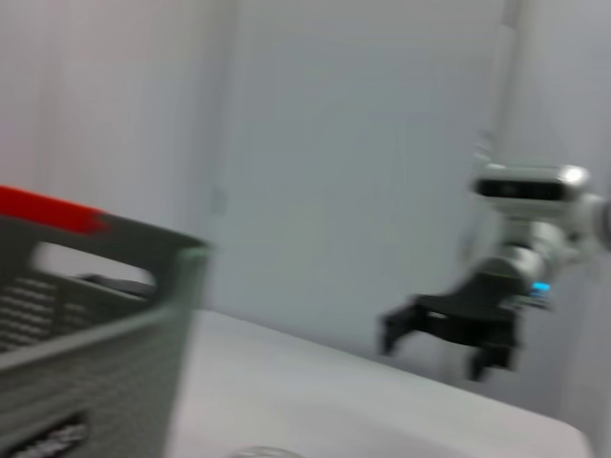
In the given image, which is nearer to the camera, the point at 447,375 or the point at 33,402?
the point at 33,402

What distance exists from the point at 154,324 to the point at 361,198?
582 millimetres

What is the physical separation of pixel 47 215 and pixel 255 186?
0.47 metres

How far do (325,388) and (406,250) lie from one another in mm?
266

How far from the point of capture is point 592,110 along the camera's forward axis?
2.702 ft

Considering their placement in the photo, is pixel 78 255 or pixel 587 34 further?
pixel 587 34

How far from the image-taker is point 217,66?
2.848 feet

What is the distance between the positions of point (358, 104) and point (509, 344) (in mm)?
516

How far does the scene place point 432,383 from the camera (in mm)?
857

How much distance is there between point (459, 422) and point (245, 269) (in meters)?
0.41

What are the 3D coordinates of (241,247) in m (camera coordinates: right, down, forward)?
(-0.097, 0.024, 0.963)

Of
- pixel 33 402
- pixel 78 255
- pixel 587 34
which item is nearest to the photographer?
pixel 33 402

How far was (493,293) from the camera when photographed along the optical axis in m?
0.52

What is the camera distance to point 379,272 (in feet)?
2.98

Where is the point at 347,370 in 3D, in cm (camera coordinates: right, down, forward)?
(6.9, 19.6, 83.1)

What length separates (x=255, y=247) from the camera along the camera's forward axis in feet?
3.14

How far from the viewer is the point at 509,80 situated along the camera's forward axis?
83.8 cm

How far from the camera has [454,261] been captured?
2.882 feet

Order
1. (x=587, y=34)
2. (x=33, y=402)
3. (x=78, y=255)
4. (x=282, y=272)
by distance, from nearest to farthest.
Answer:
1. (x=33, y=402)
2. (x=78, y=255)
3. (x=587, y=34)
4. (x=282, y=272)

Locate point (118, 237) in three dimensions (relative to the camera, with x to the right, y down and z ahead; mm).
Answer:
(-148, 3, 478)

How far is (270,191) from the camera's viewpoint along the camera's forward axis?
94.0 centimetres

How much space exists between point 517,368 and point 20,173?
28.55 inches
